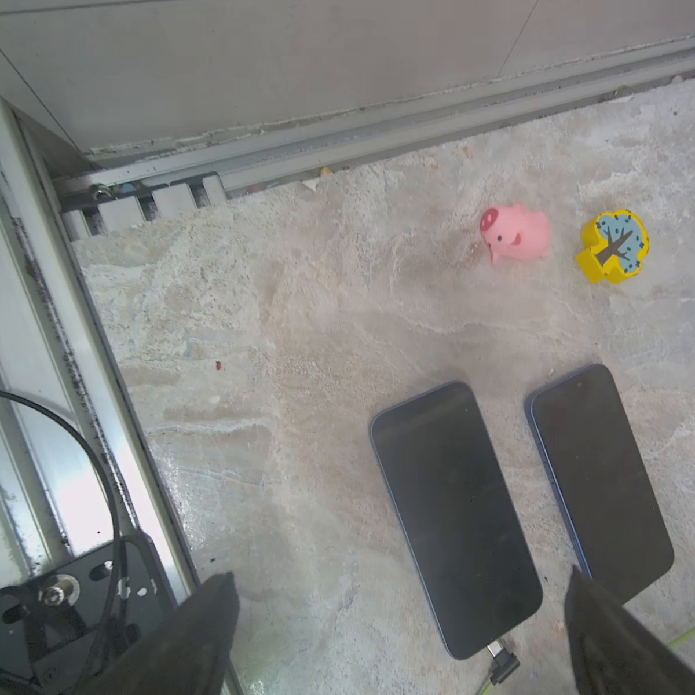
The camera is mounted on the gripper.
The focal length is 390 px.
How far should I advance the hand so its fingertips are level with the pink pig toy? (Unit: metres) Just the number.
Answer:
0.187
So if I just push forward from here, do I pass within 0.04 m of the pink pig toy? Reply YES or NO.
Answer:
NO.
